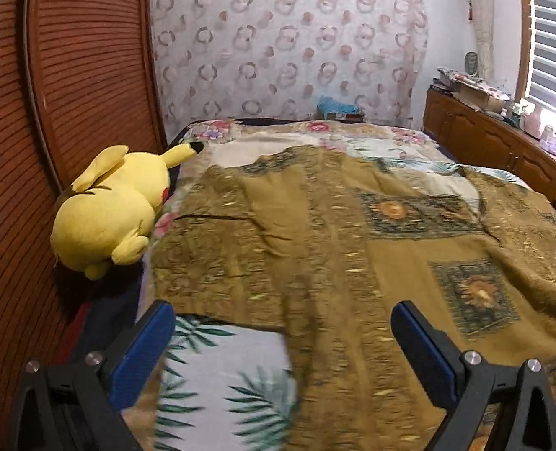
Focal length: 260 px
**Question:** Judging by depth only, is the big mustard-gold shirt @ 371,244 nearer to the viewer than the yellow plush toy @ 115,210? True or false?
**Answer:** true

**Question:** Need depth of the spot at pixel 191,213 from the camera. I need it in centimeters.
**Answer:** I'd estimate 27.6 centimeters.

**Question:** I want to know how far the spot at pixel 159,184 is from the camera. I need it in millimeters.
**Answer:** Depth: 620 millimeters.

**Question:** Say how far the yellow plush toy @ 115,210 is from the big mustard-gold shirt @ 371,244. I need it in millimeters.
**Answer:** Looks like 488 millimeters.

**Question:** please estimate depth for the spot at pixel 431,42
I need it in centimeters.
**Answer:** 157.1 centimeters from the camera.

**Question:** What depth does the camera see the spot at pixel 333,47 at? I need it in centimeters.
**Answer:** 169.1 centimeters.

